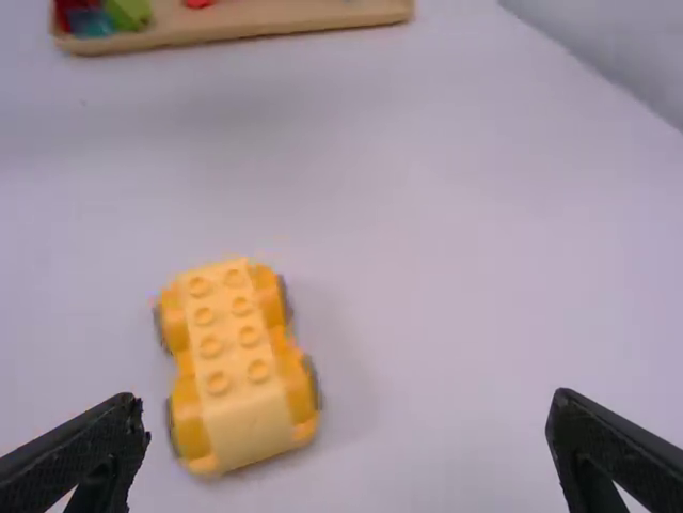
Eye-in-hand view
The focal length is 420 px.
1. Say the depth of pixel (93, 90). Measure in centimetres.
35.5 cm
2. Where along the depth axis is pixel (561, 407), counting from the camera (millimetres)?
89 mm
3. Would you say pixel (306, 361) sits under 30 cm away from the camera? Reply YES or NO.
YES
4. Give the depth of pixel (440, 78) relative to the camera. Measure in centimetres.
39.8 cm
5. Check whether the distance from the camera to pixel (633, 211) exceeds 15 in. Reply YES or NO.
NO
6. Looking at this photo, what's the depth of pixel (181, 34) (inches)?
15.7 in
